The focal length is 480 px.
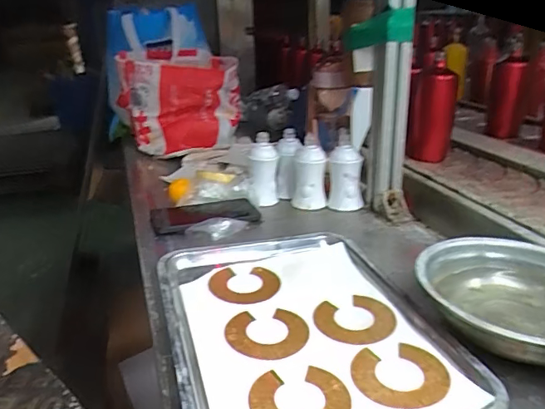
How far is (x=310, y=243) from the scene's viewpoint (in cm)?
65.8

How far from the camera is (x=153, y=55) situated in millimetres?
1233

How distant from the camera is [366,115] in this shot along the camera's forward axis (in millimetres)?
883

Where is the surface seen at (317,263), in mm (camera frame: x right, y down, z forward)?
(59, 76, 621)

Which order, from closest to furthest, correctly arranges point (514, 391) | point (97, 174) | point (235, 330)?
point (514, 391), point (235, 330), point (97, 174)

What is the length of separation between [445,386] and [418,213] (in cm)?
45.1

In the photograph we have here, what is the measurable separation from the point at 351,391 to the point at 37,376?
452mm

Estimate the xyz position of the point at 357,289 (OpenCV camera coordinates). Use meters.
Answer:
(0.098, 0.098, 0.553)

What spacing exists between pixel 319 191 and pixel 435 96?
0.34m

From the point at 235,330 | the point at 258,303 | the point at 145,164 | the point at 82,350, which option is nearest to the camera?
the point at 235,330

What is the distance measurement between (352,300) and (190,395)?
225 mm

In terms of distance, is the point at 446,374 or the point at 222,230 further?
the point at 222,230

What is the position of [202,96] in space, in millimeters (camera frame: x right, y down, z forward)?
(-158, -244, 1080)

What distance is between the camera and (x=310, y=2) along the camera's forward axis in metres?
1.83

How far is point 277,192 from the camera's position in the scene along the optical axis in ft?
2.82

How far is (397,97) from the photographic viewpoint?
731 millimetres

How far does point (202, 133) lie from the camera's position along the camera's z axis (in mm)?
1105

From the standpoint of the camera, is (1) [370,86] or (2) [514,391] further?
(1) [370,86]

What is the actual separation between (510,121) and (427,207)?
531 mm

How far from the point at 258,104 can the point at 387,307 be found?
97.9 centimetres

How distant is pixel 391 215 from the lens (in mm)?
764

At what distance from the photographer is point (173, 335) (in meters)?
0.46

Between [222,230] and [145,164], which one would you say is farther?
[145,164]
